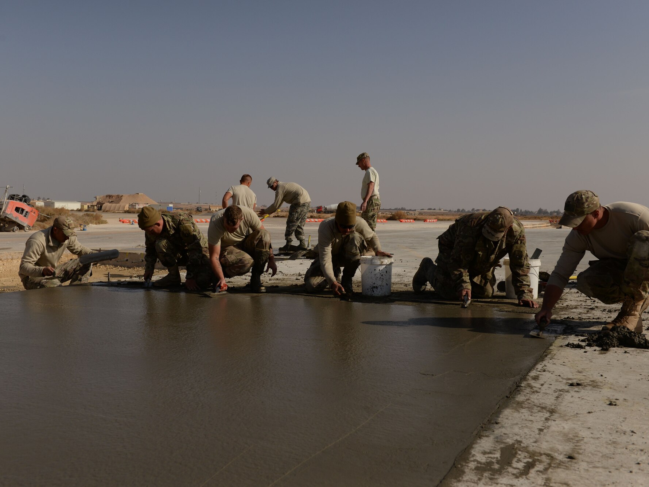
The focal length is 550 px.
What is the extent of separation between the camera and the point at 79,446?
7.19 ft

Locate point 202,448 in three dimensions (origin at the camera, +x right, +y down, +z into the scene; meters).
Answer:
(-0.49, 0.82, 2.18)

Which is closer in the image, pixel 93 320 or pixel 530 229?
pixel 93 320

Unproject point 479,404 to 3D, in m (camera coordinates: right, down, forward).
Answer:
(0.75, 0.78, 2.68)

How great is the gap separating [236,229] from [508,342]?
3.49m

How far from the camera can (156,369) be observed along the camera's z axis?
3.26 m

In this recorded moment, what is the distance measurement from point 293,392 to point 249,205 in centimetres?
752

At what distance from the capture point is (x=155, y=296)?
608 centimetres

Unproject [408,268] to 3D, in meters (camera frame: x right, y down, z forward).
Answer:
(1.35, 0.40, 8.83)

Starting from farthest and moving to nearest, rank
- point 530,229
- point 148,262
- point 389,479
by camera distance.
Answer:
point 530,229 > point 148,262 > point 389,479

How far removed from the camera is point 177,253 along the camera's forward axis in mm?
6813

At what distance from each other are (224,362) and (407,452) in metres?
1.58

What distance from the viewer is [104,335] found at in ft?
13.7

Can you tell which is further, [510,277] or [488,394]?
[510,277]

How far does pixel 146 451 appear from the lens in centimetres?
214

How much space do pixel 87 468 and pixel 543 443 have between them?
1769 mm

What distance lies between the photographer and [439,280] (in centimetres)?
577

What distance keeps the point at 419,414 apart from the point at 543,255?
874cm

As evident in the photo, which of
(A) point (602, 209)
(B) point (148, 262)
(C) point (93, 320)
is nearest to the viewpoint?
(A) point (602, 209)

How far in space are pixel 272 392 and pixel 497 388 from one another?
1177 mm

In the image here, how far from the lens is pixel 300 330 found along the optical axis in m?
4.36

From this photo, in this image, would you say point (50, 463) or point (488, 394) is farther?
point (488, 394)

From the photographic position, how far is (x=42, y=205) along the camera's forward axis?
180 feet
